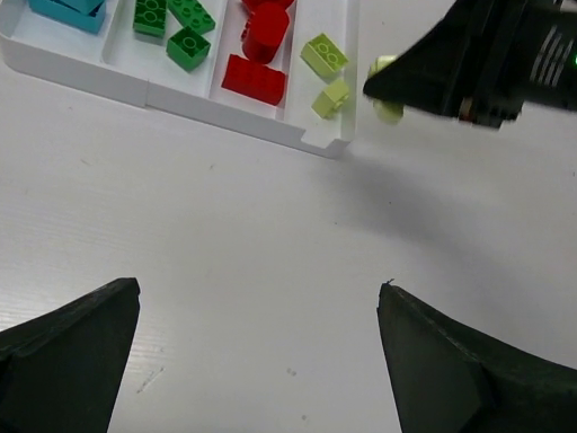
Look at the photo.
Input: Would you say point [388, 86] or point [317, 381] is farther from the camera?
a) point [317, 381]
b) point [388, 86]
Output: a
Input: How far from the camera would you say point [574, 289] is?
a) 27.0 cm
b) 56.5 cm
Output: b
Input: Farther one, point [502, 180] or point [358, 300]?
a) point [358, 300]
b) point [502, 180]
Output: b
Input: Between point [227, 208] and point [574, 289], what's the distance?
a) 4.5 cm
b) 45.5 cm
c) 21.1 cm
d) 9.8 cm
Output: b
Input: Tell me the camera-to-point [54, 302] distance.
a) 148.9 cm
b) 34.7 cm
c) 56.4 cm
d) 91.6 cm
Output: b
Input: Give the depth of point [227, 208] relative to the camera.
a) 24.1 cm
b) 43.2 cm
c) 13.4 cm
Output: b
